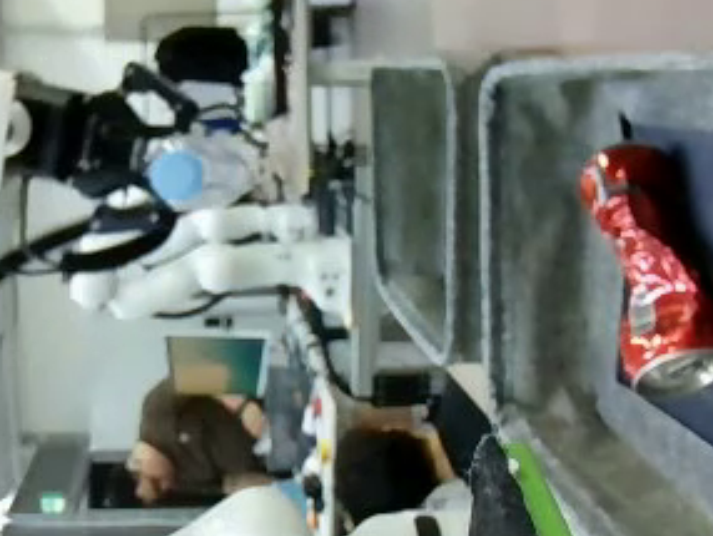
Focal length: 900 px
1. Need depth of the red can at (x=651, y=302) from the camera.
43.0 centimetres
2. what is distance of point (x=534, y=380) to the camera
57.1 centimetres
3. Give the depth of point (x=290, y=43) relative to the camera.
236.7 centimetres
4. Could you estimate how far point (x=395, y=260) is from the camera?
91.2 centimetres
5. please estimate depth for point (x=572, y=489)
47.0 centimetres
